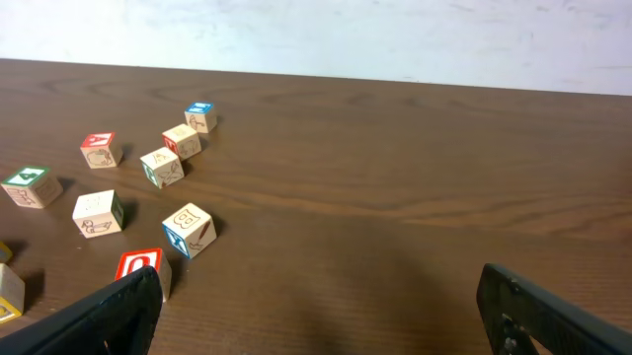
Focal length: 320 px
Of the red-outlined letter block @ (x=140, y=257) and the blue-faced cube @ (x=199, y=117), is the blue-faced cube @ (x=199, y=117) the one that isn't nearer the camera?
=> yes
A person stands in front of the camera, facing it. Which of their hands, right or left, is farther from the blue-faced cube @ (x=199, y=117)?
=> left
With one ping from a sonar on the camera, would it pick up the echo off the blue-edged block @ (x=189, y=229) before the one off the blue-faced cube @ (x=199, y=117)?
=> yes
